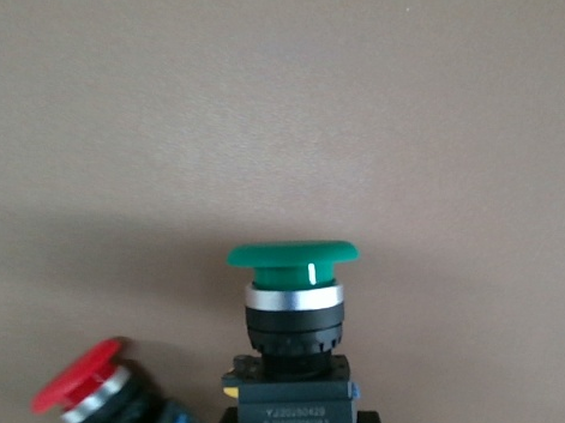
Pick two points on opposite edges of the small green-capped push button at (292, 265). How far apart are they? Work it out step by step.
Actual size ≈ 1.4 cm
Edge pixels: (291, 241), (294, 289)
Size in pixels = √((294 − 291)² + (289 − 241)²) = 48 px
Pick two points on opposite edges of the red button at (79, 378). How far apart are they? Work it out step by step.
Actual size ≈ 1.4 cm
Edge pixels: (70, 367), (92, 394)
Size in pixels = √((92 − 70)² + (394 − 367)²) = 35 px
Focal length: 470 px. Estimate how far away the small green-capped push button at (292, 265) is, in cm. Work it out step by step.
Depth = focal length × actual size / size in pixels = 470 × 1.4 / 48 = 13.7 cm
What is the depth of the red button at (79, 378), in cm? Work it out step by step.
Depth = focal length × actual size / size in pixels = 470 × 1.4 / 35 = 18.8 cm
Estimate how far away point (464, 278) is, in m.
0.227
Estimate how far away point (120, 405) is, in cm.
18.6
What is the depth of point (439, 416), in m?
0.234
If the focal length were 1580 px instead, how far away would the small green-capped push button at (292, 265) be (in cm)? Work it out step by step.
Depth = focal length × actual size / size in pixels = 1580 × 1.4 / 48 = 46.1 cm
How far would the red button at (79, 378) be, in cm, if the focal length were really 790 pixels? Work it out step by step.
Depth = focal length × actual size / size in pixels = 790 × 1.4 / 35 = 31.6 cm
